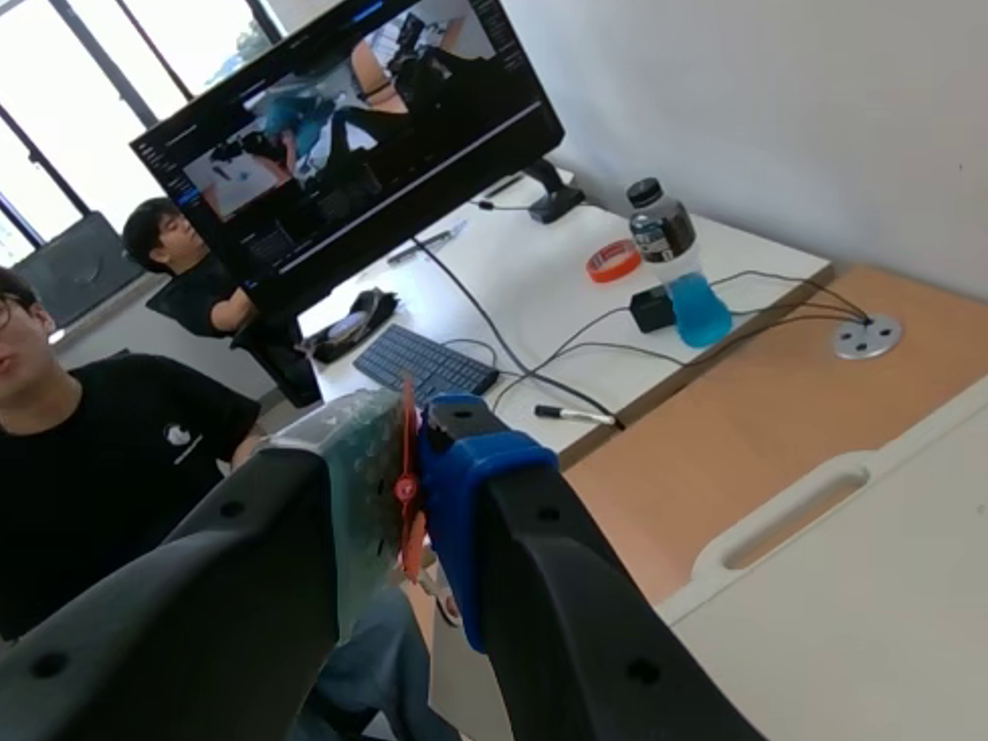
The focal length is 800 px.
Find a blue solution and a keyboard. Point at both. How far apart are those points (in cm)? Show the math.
Blue solution: at (702, 311), depth ≈ 99.2 cm
Keyboard: at (401, 352), depth ≈ 141.5 cm
Offset in the image plane ≈ 42.5 cm
Depth offset = 141.5 - 99.2 = 42.3 cm
Total distance = sqrt(offset in the image plane^2 + depth offset^2) = sqrt(42.5^2 + 42.3^2) = 60.0 cm
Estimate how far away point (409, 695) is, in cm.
127.7
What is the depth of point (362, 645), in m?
1.231
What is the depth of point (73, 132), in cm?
304.3
